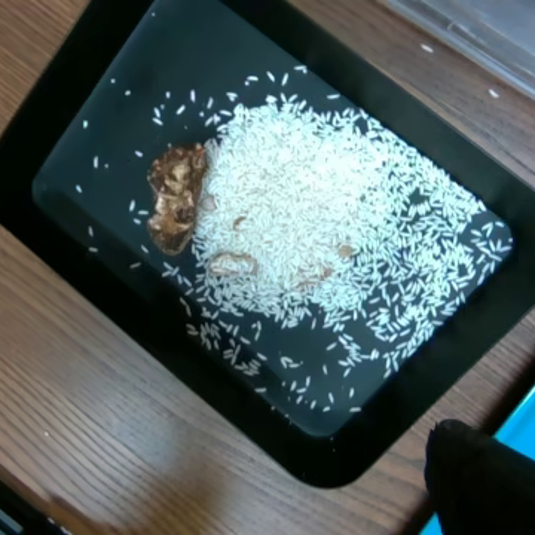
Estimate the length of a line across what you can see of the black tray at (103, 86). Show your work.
True size ≈ 26.8 cm
Opposite edges: (67, 39), (461, 373)
Apparent size = √((461 - 67)² + (373 - 39)²) = 517 px
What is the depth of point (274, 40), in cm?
26.7
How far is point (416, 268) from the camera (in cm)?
26.9
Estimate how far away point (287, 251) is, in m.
0.279
